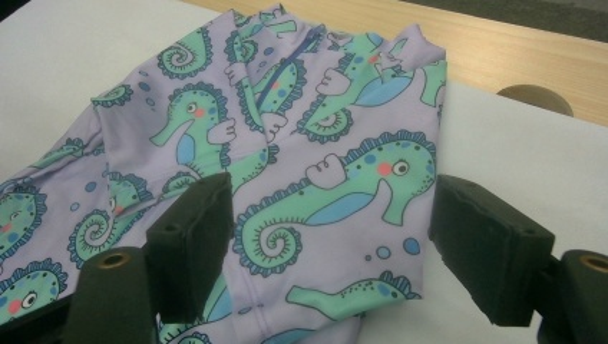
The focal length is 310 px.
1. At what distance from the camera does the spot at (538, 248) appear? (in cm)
6.2 cm.
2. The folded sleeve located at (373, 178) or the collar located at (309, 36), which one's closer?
The folded sleeve.
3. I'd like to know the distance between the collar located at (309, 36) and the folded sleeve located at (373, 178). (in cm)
13.5 cm.
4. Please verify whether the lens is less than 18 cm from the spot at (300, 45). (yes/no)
No.
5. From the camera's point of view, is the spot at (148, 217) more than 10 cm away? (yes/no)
Yes.
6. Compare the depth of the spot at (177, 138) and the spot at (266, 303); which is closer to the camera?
The spot at (266, 303).
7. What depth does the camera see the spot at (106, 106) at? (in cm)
20.8 cm.
